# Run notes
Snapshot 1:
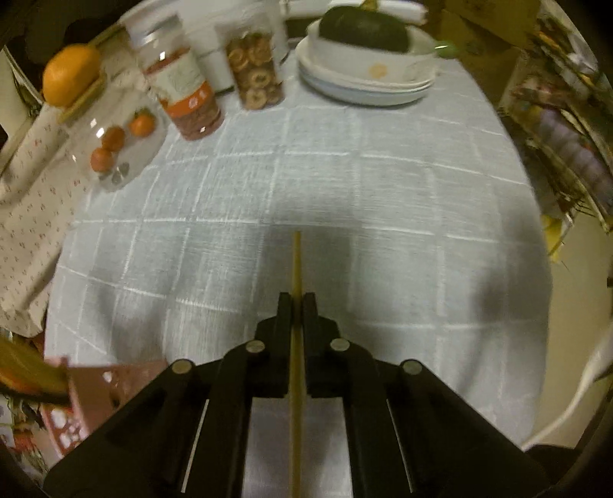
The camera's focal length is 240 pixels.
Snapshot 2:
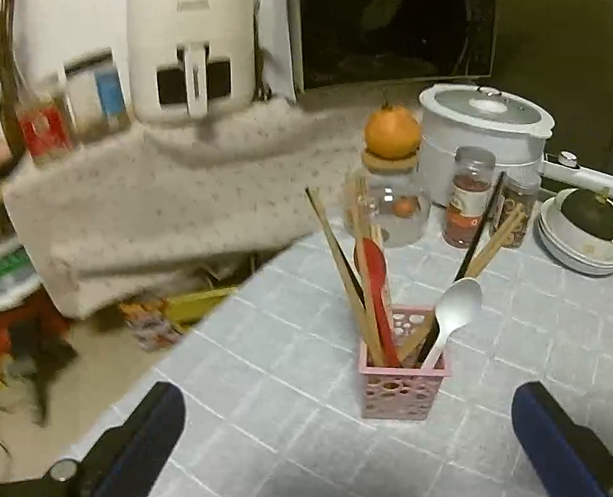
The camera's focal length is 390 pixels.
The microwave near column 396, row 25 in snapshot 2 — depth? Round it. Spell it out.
twenty-three inches

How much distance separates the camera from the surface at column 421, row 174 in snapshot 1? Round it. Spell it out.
seven inches

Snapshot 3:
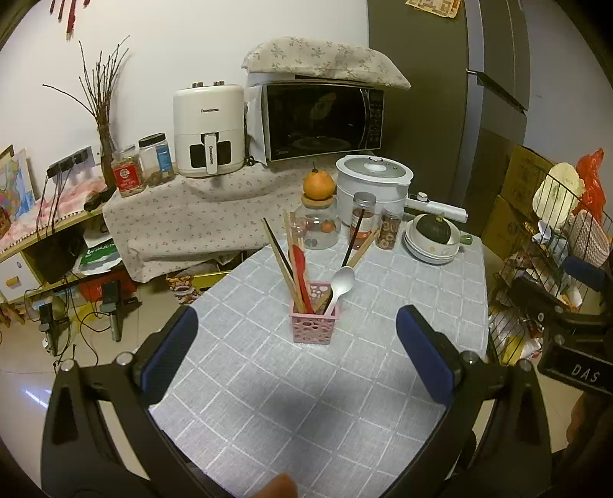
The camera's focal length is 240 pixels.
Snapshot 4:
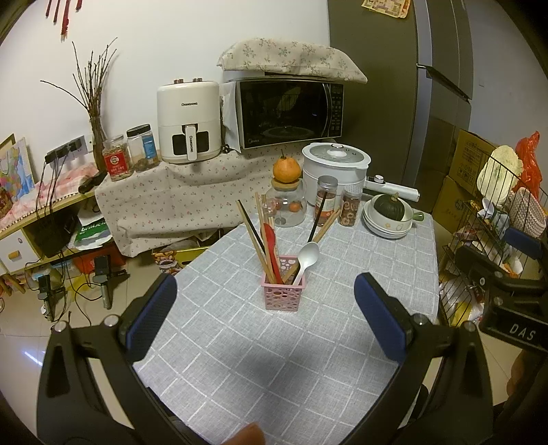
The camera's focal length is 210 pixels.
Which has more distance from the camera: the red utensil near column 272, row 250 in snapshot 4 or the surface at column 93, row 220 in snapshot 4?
the surface at column 93, row 220 in snapshot 4

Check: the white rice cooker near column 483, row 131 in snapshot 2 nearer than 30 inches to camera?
yes

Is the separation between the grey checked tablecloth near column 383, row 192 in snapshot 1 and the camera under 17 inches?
yes

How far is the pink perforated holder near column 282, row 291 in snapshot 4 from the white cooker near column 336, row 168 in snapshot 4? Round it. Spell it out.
fifteen inches

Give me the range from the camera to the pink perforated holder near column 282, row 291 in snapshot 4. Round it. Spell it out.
fourteen inches

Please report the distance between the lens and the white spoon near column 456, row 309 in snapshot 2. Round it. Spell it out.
eleven inches

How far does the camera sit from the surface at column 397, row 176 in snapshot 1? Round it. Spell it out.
seven inches

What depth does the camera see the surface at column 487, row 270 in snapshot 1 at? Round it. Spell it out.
six inches

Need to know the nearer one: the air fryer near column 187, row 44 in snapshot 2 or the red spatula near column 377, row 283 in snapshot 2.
the red spatula

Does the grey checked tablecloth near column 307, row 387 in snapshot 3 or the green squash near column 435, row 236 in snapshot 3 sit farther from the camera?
the green squash

